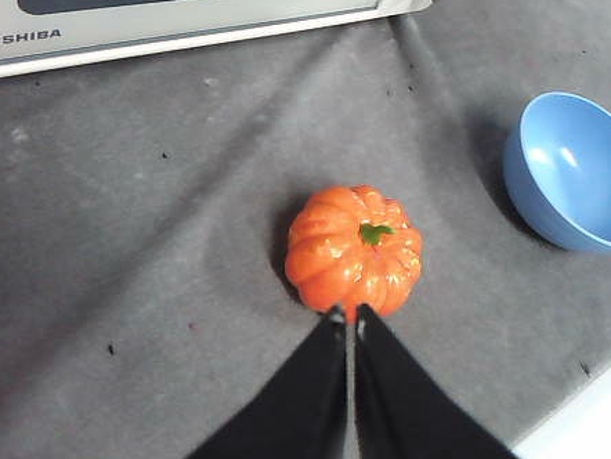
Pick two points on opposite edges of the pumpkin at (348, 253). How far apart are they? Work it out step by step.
True size ≈ 8.4 cm
Edges: (286, 253), (422, 253)
Size in the image = 422 - 286 = 136 px
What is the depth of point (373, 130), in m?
0.470
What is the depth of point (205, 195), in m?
0.383
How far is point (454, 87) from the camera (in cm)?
53.5
